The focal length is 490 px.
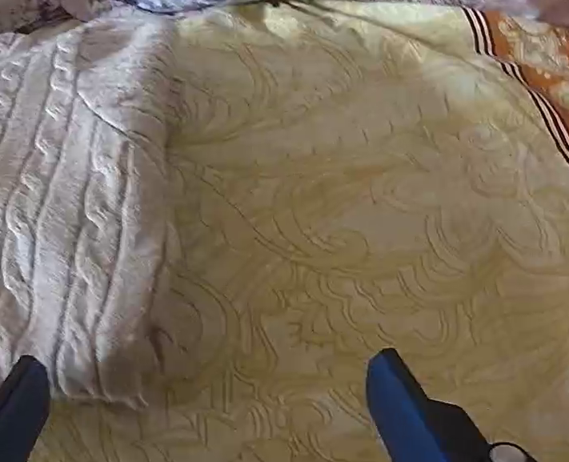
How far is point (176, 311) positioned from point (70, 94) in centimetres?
9.9

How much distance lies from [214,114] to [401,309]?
0.14 meters

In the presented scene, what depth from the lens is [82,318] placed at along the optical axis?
125 mm

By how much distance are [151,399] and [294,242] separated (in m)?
0.09

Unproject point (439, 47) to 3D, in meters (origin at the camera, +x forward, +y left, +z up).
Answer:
(0.322, -0.113, 0.128)

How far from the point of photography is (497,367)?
0.17 metres

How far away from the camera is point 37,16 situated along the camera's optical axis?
316mm

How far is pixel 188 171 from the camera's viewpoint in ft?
0.74

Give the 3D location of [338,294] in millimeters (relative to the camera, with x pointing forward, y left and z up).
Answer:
(189, -21, -24)

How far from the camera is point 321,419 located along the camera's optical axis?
0.16 m

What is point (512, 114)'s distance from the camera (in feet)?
0.89

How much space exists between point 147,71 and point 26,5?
198 mm

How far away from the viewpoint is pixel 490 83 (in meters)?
0.28

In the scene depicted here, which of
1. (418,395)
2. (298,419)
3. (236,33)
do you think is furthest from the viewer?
(236,33)

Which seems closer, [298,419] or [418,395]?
[418,395]

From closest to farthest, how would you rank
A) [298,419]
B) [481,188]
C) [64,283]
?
1. [64,283]
2. [298,419]
3. [481,188]

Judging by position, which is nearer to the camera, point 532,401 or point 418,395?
point 418,395

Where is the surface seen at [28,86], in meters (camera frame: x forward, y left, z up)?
(0.190, 0.111, 0.065)

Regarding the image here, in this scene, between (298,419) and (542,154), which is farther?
(542,154)

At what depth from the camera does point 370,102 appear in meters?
0.28

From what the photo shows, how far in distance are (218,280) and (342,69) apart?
0.565ft

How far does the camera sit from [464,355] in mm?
175

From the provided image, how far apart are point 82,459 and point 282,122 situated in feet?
0.61
